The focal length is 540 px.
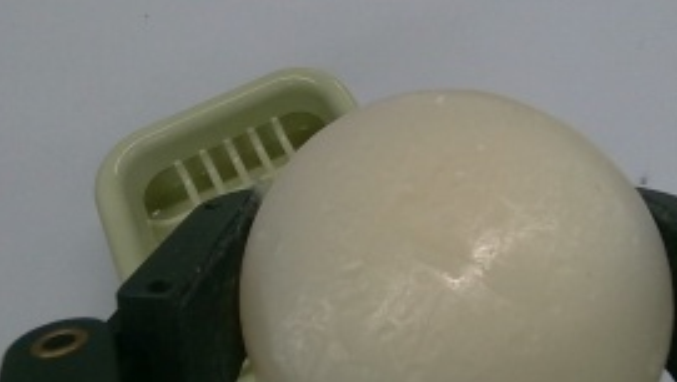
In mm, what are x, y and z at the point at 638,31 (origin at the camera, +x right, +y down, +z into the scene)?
(127, -68, 219)

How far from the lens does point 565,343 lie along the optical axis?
6.4 cm

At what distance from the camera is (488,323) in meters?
0.064

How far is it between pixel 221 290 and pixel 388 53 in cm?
16.9

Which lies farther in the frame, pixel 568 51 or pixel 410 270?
pixel 568 51

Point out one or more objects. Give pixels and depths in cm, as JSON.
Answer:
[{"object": "dish", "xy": [193, 176], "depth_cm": 19.0}, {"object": "ball", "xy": [455, 293], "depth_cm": 6.6}]

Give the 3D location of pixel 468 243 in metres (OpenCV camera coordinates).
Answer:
(0.017, 0.007, 0.068)

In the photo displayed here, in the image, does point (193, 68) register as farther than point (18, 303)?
Yes

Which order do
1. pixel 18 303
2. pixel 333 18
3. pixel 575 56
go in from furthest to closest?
pixel 333 18 → pixel 575 56 → pixel 18 303

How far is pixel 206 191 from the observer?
191 mm

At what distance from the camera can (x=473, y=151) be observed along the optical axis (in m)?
0.074

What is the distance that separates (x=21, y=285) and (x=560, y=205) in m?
0.188

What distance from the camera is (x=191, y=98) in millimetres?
224

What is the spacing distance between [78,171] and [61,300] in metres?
0.051

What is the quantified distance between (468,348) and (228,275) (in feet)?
0.118

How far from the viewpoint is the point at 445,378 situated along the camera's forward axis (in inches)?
2.48

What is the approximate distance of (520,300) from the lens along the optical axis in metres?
0.065

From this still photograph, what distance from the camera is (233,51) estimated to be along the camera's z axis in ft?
0.767
